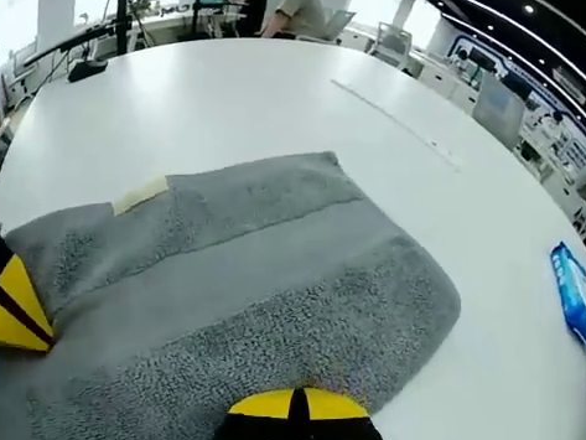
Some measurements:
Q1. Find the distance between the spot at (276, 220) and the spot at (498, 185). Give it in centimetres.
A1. Roughly 44.3 centimetres

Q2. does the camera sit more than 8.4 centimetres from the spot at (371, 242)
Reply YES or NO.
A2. YES

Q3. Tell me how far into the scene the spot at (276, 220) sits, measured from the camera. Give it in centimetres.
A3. Roughly 17.1 centimetres

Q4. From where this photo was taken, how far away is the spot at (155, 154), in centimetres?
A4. Roughly 20.7 centimetres

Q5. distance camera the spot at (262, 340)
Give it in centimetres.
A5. Roughly 10.7 centimetres

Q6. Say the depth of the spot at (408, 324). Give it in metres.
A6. Roughly 0.132 metres

